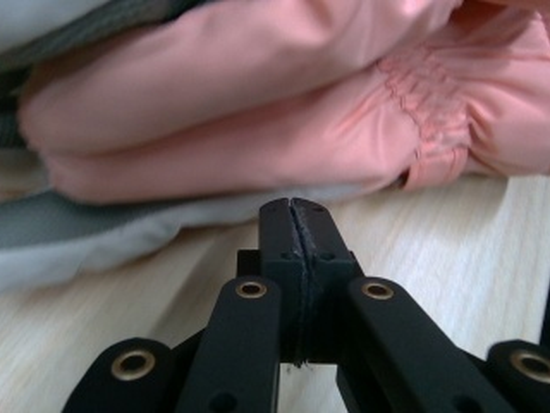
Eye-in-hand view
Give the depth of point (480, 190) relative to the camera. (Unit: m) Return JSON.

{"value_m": 0.153}

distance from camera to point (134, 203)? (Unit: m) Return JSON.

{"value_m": 0.111}

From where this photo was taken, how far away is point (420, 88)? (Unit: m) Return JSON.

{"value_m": 0.135}

